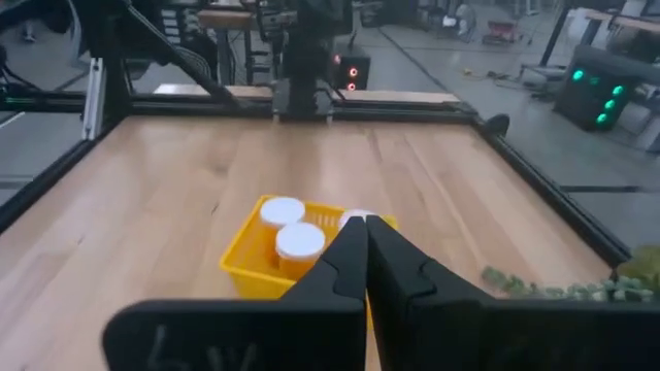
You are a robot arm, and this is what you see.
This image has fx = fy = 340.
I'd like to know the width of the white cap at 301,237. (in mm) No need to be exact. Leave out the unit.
43
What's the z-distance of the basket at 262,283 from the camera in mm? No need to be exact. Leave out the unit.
292
